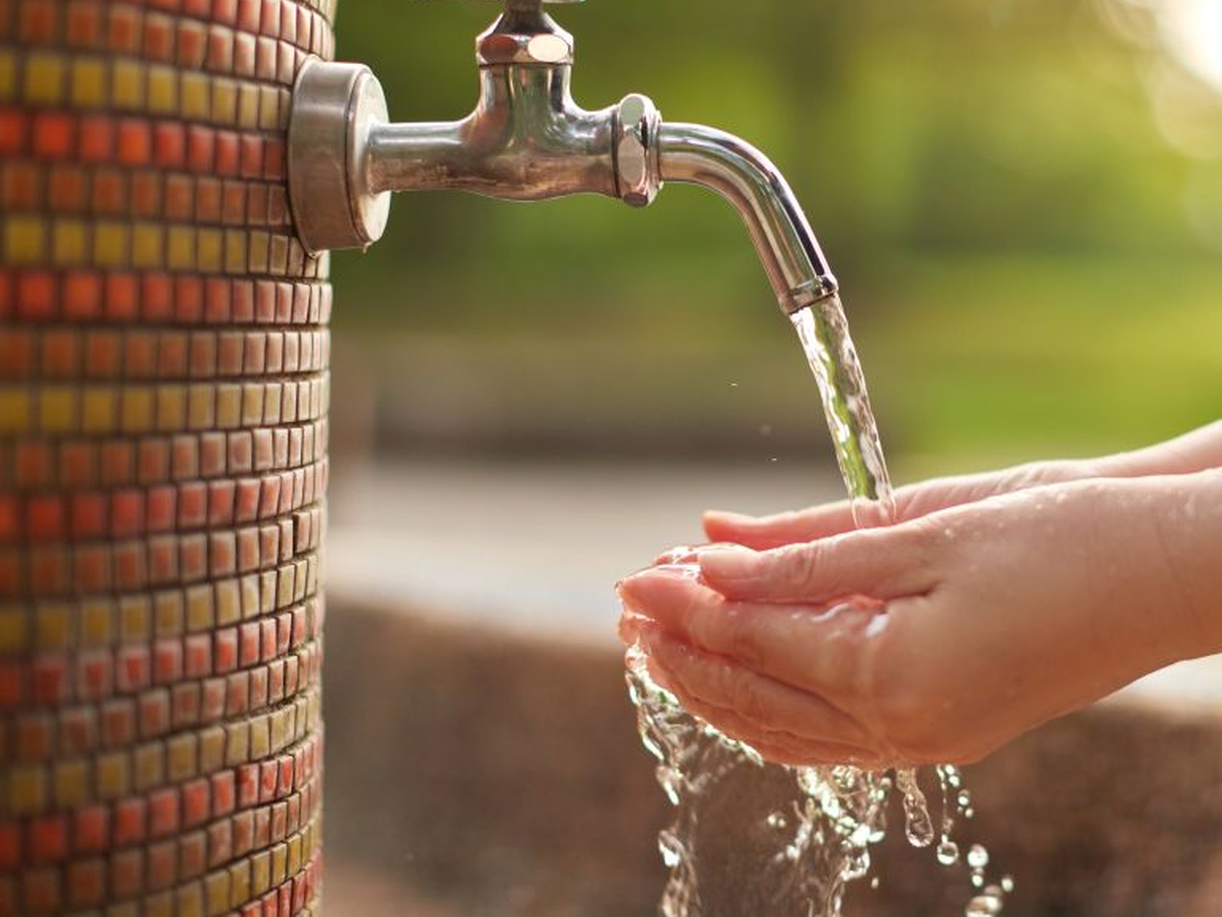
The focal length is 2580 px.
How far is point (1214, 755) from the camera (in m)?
0.88
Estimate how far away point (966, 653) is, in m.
0.57
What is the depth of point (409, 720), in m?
1.05
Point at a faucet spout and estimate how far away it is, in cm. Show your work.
Pixel: (754, 207)
Edge pixels: (680, 124), (828, 296)
Apparent size = √((828 - 680)² + (296 - 124)²) = 227 px
Real size ≈ 5.4 cm
Depth = focal length · real size / apparent size = 2580 · 5.4 / 227 = 61.4 cm
